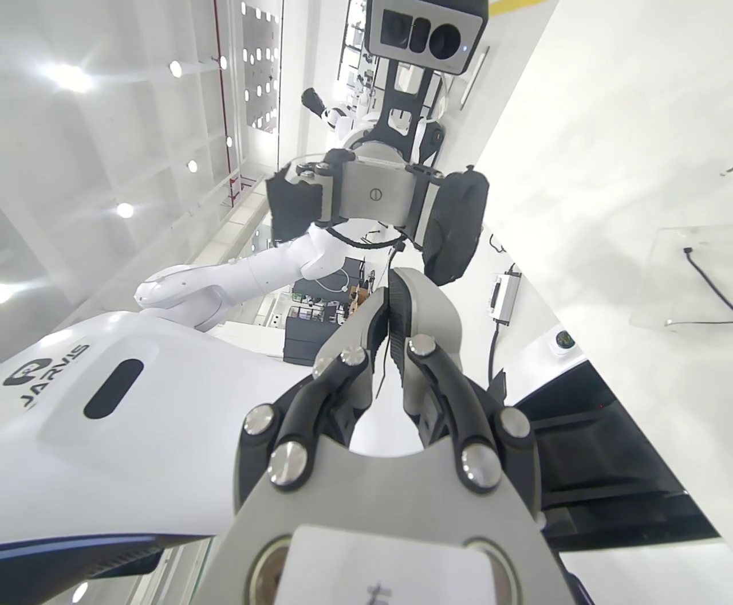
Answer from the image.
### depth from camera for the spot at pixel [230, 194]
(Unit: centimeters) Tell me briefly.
That's 676 cm.

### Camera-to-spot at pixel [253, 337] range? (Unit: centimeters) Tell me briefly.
That's 553 cm.

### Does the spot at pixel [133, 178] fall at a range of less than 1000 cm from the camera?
yes

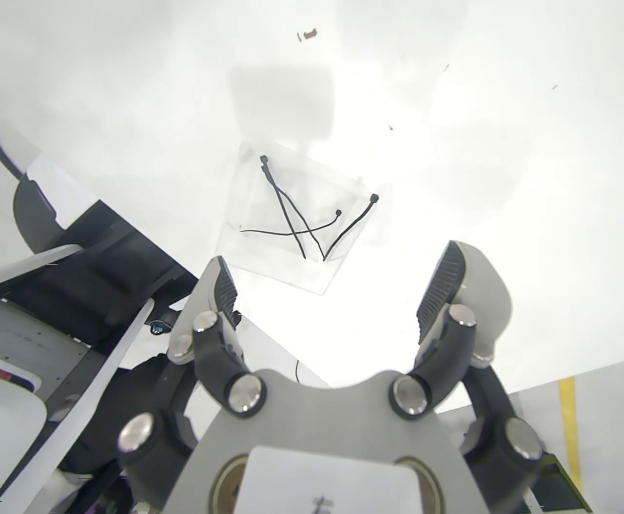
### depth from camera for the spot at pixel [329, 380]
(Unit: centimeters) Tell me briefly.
That's 33 cm.

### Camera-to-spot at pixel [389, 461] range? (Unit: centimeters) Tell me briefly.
That's 5 cm.

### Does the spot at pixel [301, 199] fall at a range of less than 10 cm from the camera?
no

